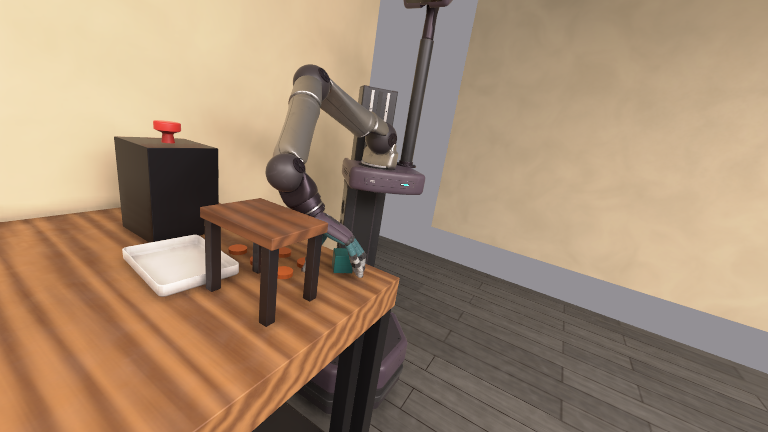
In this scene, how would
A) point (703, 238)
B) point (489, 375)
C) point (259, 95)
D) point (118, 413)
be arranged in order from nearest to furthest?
point (118, 413)
point (259, 95)
point (489, 375)
point (703, 238)

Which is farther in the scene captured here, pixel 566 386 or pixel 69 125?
pixel 566 386

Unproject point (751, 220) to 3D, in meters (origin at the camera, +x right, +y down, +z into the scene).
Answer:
(2.992, 0.037, 2.510)

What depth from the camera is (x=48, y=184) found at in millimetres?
776

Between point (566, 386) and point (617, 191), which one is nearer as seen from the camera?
point (566, 386)

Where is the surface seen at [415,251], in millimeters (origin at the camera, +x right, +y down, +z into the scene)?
(315, 355, 3088)

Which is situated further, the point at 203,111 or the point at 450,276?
the point at 450,276

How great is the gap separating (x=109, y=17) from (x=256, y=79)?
1.465ft

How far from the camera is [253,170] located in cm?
127.9

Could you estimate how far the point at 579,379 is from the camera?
1.697m

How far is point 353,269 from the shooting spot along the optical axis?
718mm

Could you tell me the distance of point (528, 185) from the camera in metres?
3.301

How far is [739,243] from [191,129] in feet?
12.970

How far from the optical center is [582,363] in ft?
6.004

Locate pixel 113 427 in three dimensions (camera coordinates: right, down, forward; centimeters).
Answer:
(-29.4, 23.0, 33.5)

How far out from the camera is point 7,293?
505 mm

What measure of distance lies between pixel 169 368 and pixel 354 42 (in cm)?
161.1

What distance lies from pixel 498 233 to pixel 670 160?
161.4 cm

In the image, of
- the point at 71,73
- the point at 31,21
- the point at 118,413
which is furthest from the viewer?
the point at 71,73

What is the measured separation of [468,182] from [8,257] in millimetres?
3509

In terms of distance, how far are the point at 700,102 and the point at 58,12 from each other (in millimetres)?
3850

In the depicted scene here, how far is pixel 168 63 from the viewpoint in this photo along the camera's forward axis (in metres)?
0.923

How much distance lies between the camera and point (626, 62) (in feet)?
8.946
